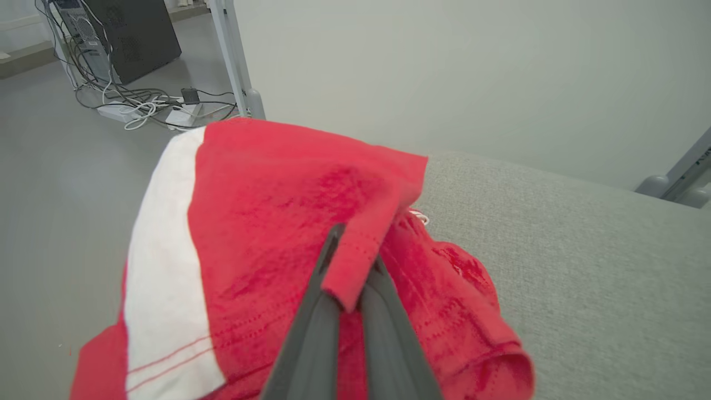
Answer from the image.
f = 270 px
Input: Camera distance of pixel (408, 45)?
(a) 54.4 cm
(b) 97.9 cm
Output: (a)
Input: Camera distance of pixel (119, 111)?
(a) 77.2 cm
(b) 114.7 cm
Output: (b)
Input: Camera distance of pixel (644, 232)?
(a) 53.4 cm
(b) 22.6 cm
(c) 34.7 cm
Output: (b)
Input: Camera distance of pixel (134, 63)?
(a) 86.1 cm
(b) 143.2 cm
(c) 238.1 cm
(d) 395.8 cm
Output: (b)
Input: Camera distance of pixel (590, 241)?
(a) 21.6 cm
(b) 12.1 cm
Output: (a)
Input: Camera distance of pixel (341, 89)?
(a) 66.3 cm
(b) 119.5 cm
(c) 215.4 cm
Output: (a)
